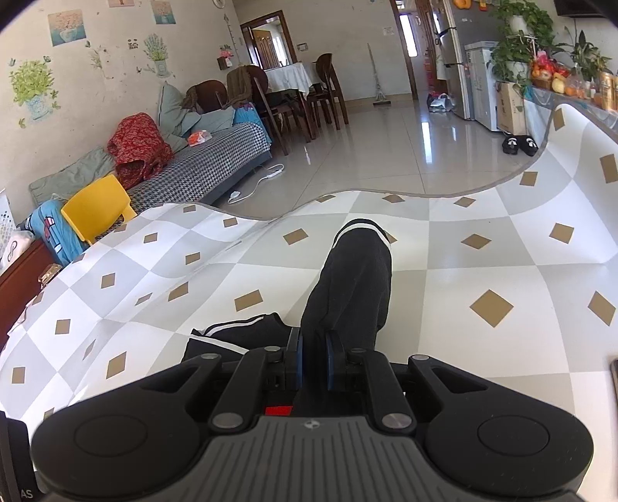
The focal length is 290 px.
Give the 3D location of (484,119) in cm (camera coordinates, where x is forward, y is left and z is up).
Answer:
(183.5, -143.9, 122.9)

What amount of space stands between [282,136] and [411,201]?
1.876 metres

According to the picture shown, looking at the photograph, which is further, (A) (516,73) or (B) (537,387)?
(A) (516,73)

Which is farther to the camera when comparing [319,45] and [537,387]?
[319,45]

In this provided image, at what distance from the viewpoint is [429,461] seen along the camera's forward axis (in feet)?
0.142

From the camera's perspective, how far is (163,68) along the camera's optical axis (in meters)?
1.790

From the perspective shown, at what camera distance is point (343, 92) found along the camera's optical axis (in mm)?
3935

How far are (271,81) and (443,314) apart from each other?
2.583 metres

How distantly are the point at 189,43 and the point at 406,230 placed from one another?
299.2 cm

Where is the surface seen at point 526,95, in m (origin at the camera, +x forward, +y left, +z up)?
(1.180, -1.360, 1.090)

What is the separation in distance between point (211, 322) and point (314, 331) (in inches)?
12.16

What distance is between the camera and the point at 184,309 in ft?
1.508

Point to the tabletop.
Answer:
(483, 270)

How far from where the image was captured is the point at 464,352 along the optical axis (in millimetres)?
265

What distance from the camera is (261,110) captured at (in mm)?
2048

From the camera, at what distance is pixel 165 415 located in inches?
2.11

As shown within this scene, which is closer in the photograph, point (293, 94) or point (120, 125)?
point (120, 125)

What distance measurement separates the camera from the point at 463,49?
1718 mm
